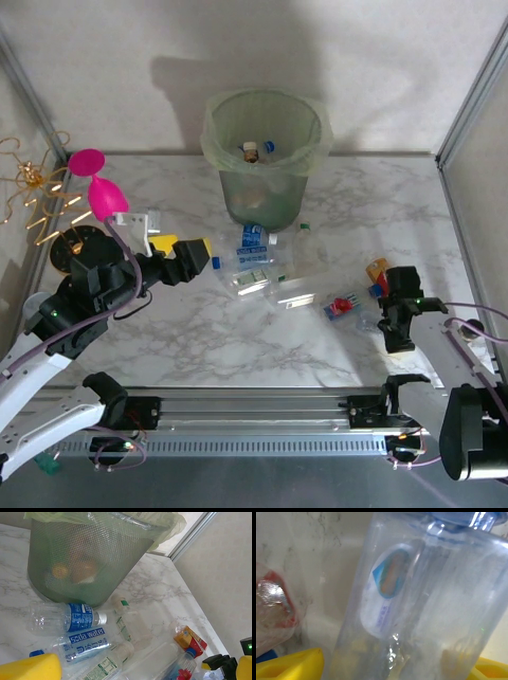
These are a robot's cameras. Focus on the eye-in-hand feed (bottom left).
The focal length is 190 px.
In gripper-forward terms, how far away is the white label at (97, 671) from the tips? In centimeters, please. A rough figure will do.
17 cm
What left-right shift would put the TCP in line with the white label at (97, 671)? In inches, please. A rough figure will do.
Left 4 in
